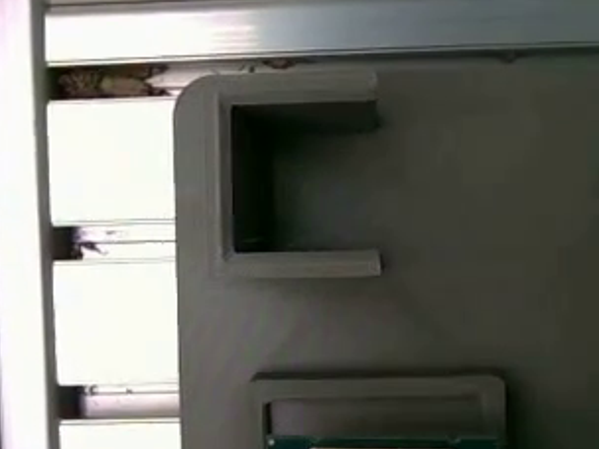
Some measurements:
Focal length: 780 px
The camera is separated from the grey holder @ [592, 308] by 18.1 centimeters.
In camera coordinates, the point at [266, 428] has a depth of 17.6 centimeters.
Of the point at [217, 215] and the point at [42, 292], nearest the camera position is the point at [217, 215].
The direct distance between the point at [217, 215] and the grey holder @ [592, 308] works out to 9.3 centimeters.
From the viewpoint of this photo, the point at [12, 408] is 19.7 centimeters away.
The z-distance from the camera to the point at [69, 422] is 19.6 centimeters.
The distance from the camera to the point at [225, 304] is 18.8 centimeters.
The point at [158, 225] lies at roughly 19.6 centimeters from the camera.
